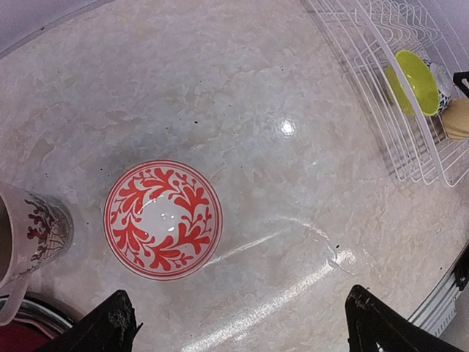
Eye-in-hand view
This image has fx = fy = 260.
Q: Which of the image's two halves, right or left, should you print if you want the red-rimmed patterned bowl located at <163, 218> in the print?
A: left
Q: From the camera's view, which side of the beige mug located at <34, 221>, left or right, is nearer to the gripper?
A: right
